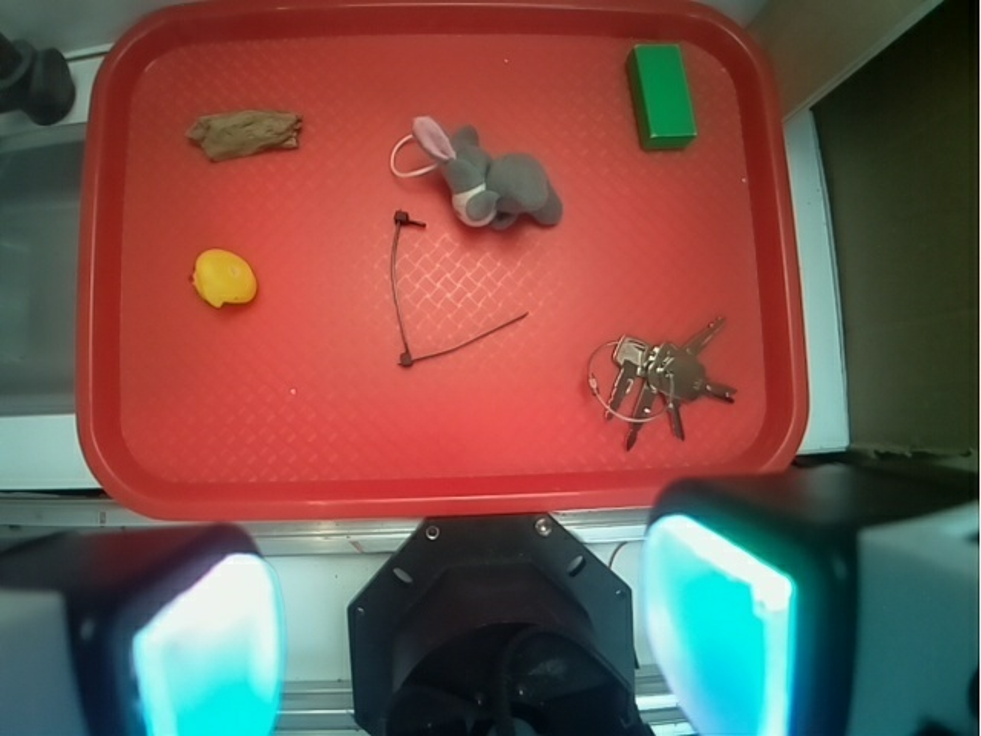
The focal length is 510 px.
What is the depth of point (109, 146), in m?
0.280
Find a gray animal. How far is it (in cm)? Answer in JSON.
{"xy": [491, 181], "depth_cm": 25.9}
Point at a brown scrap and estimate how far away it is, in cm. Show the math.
Location: (246, 134)
Edges: (190, 142), (300, 123)
Apparent size = sqrt((300 - 190)^2 + (142 - 123)^2) = 112 px
Actual size ≈ 6.8 cm
Distance from the camera = focal length * actual size / apparent size = 510 * 6.8 / 112 = 31.0 cm
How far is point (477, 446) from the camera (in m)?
0.293
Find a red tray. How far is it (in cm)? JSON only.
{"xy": [117, 276], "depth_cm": 28.3}
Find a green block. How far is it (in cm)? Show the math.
Location: (659, 95)
Edges: (634, 100), (690, 91)
Apparent size = sqrt((690 - 634)^2 + (100 - 91)^2) = 57 px
Actual size ≈ 3.5 cm
Distance from the camera = focal length * actual size / apparent size = 510 * 3.5 / 57 = 31.3 cm
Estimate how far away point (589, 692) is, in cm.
19.8
